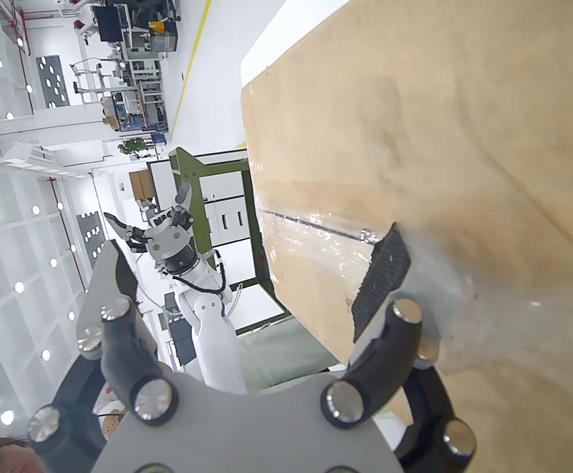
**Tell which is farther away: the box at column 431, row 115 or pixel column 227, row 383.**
Probably pixel column 227, row 383.

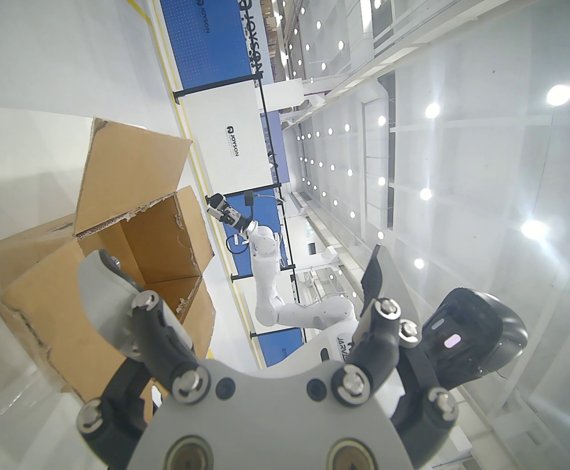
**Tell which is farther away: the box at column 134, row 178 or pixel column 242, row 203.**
Probably pixel column 242, row 203.

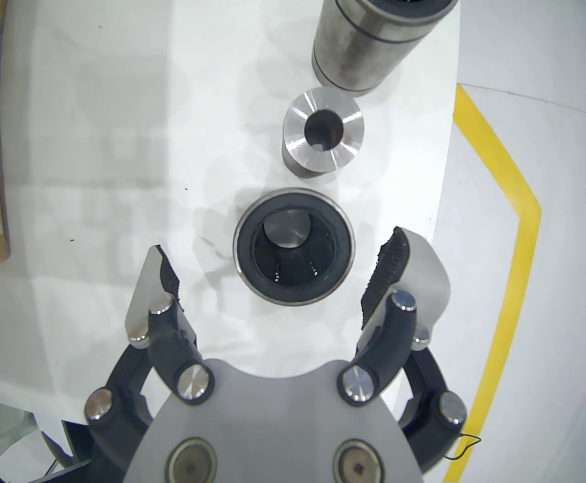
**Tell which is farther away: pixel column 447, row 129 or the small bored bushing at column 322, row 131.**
Probably pixel column 447, row 129.

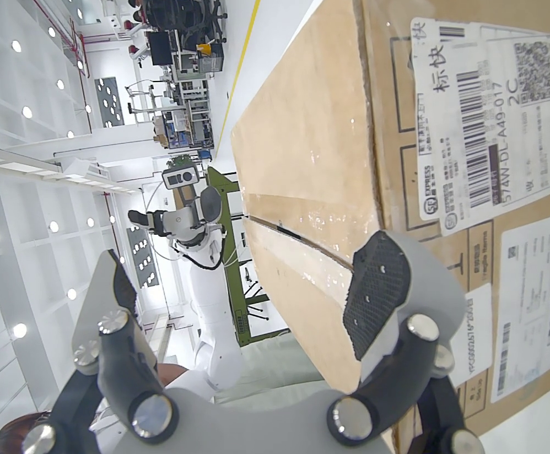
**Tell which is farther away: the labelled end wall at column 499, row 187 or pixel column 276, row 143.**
Probably pixel column 276, row 143.

